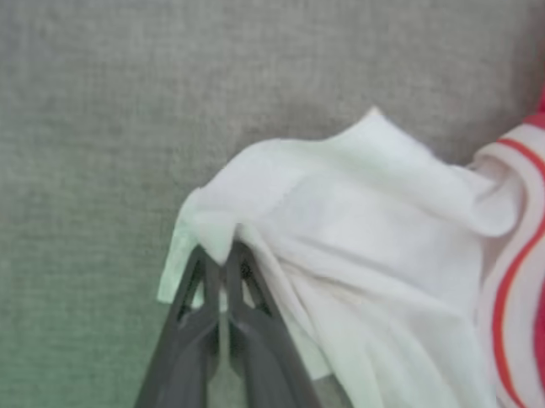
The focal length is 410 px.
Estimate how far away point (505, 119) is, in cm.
12.3
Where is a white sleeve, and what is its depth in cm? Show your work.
Location: (360, 236)
Edge pixels: (322, 377), (500, 166)
Size in pixels = √((500 − 322)² + (377 − 166)²) = 276 px
Actual size ≈ 7.7 cm
Distance from the camera = focal length × actual size ÷ size in pixels = 410 × 7.7 ÷ 276 = 11.4 cm
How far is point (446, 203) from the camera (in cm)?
11.0
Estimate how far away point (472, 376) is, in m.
0.110
